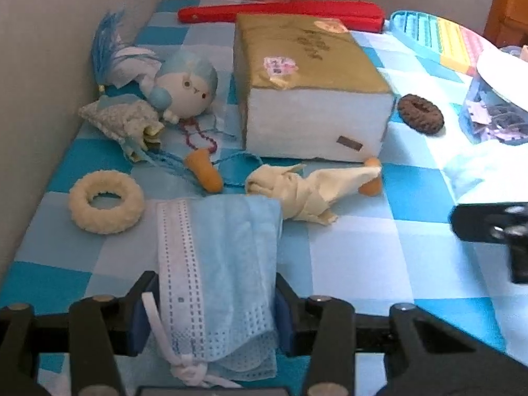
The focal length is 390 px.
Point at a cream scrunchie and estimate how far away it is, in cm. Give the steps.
Location: (96, 220)
Edge pixels: (69, 208), (143, 195)
Apparent size = sqrt((143 - 69)**2 + (208 - 195)**2) = 75 px
Physical size ~ 4.3 cm
Distance = focal length * physical size / apparent size = 390 * 4.3 / 75 = 22.4 cm
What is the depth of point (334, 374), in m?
0.07
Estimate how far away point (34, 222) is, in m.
0.22
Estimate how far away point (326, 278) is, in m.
0.19
